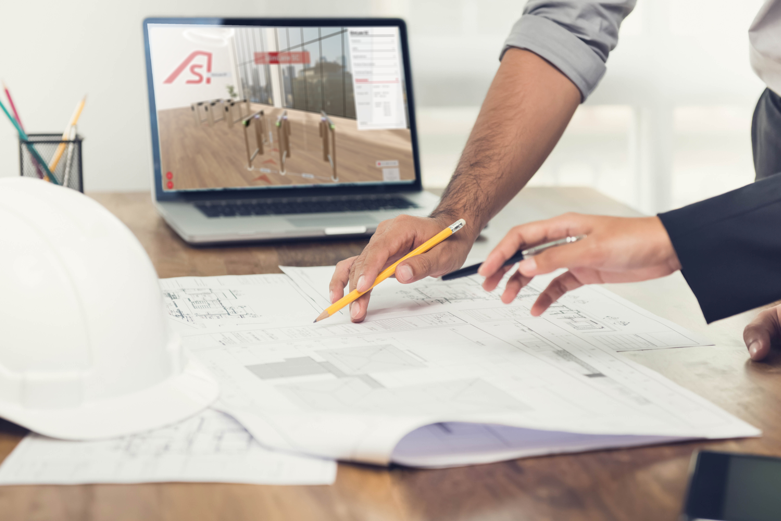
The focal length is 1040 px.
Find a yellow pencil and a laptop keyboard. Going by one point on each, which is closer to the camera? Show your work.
Yellow pencil: at (393, 269), depth: about 96.9 cm
Laptop keyboard: at (300, 205), depth: about 135.4 cm
Compare the depths: 96.9 < 135.4
Closer to the camera: yellow pencil
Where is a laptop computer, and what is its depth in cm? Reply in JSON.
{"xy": [282, 128], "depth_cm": 137.8}
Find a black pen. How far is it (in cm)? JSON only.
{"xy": [514, 257], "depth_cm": 86.9}
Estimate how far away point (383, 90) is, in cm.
144.7
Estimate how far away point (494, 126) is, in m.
1.167
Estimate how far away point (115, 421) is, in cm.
76.3
